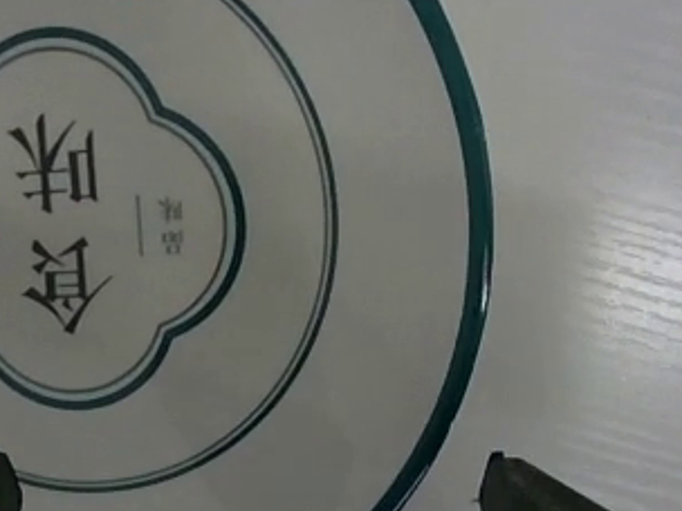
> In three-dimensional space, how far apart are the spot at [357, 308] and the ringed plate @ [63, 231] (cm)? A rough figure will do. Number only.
7
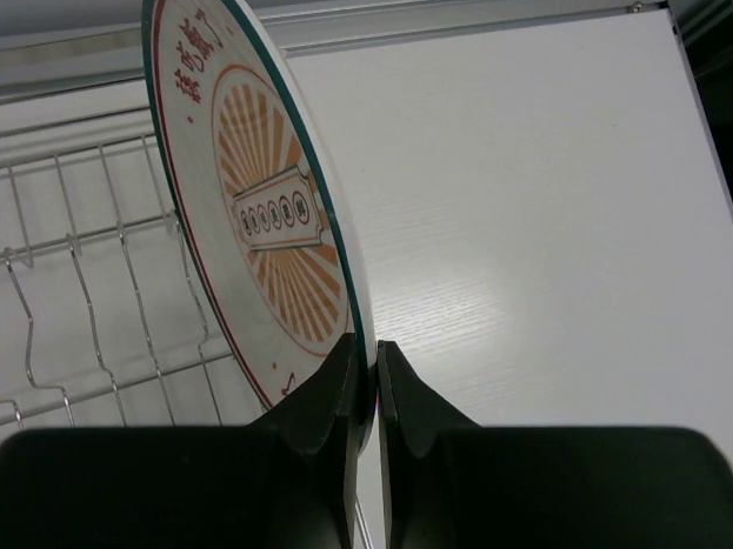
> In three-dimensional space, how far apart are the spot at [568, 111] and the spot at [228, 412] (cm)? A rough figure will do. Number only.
39
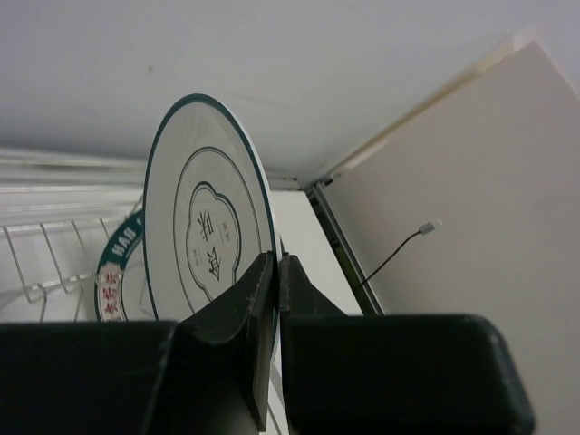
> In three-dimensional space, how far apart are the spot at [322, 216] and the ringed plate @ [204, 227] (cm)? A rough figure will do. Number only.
86
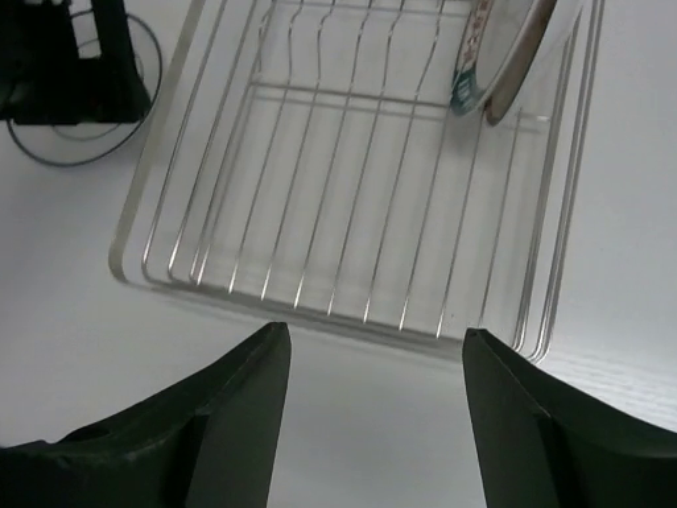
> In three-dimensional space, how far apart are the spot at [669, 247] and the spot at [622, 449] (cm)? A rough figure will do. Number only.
39
